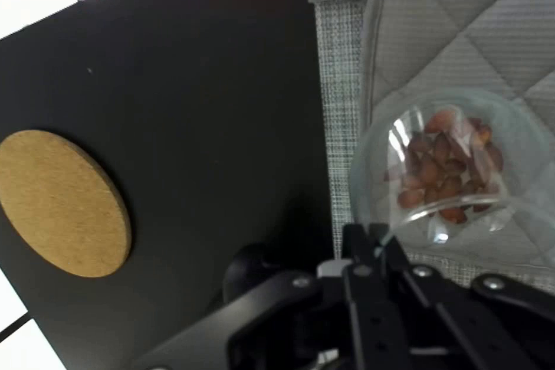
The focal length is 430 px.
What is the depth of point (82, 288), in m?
0.563
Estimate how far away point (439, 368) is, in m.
0.094
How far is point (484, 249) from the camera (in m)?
0.331
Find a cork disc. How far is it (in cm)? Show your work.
Position in the image: (61, 201)
Endpoints: (6, 138), (117, 268)
Size in pixels = sqrt((117 - 6)^2 + (268 - 138)^2) = 171 px
Physical size: about 18.3 cm
Distance = focal length * physical size / size in pixels = 430 * 18.3 / 171 = 46.0 cm
